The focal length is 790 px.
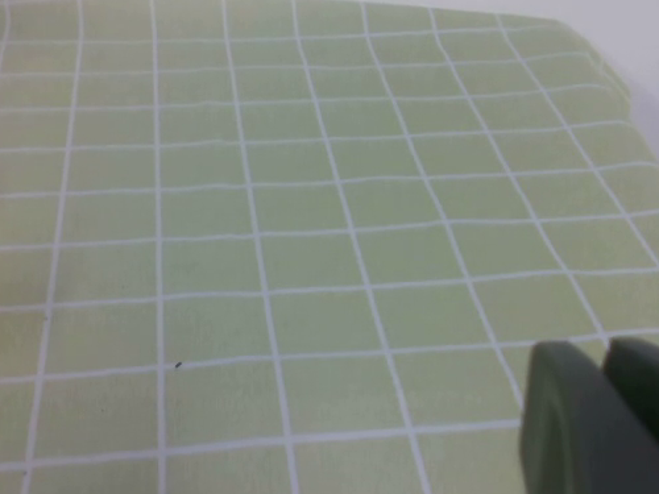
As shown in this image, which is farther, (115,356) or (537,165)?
(537,165)

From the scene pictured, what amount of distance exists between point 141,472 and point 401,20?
395 millimetres

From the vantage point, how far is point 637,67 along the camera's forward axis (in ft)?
2.041

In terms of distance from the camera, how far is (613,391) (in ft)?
0.326

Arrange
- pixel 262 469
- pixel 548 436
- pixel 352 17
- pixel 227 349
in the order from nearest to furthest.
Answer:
1. pixel 548 436
2. pixel 262 469
3. pixel 227 349
4. pixel 352 17

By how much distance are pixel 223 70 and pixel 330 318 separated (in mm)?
220

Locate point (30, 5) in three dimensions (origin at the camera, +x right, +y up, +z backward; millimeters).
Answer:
(-205, 166, -538)

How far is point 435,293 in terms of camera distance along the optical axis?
1.250 ft

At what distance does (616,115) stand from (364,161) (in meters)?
0.178

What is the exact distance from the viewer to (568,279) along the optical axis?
0.399 m

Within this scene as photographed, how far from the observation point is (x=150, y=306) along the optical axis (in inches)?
13.95

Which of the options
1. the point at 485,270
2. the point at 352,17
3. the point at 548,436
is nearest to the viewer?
the point at 548,436

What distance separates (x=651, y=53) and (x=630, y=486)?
1.974 feet

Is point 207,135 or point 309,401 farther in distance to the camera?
point 207,135

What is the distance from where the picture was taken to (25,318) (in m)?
0.340

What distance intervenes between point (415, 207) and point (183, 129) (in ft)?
0.467

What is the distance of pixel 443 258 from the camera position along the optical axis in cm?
40.0

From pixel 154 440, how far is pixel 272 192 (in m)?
0.163

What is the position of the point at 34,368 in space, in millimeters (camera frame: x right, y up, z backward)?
(-121, -50, -322)

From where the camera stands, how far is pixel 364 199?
42.9 cm

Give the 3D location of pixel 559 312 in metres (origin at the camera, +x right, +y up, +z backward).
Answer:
(0.108, -0.031, -0.382)

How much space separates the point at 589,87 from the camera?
542 mm

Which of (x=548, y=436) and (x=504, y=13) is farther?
(x=504, y=13)
